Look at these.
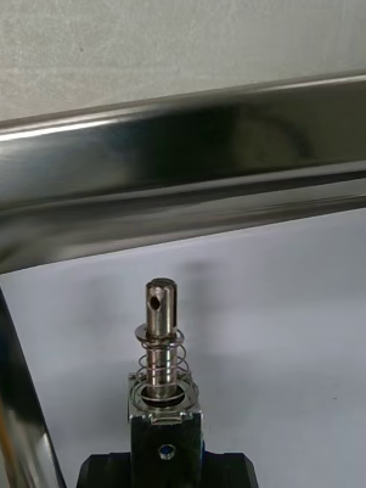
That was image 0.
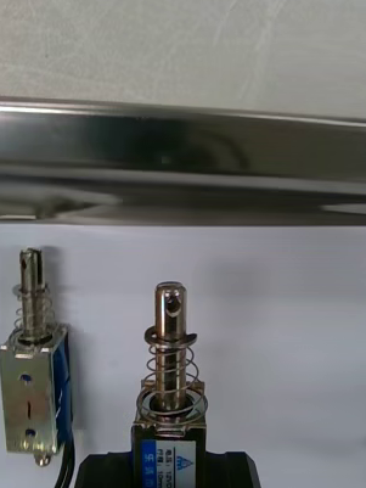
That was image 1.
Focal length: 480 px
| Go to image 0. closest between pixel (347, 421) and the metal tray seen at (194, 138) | metal tray seen at (194, 138) |
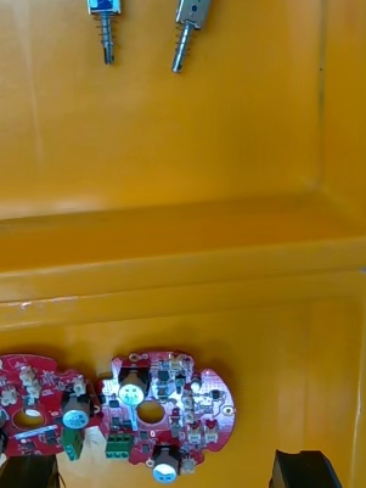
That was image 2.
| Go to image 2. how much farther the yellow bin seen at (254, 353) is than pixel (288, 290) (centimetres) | 8.4 |
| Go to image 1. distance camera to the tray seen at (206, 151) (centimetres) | 9.0 |
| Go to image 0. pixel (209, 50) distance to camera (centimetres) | 9.1 |
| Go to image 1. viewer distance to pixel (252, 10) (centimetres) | 11.3 |
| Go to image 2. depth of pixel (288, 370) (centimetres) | 31.3 |
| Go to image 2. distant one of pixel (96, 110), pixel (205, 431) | pixel (205, 431) |
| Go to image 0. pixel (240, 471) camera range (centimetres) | 9.5 |
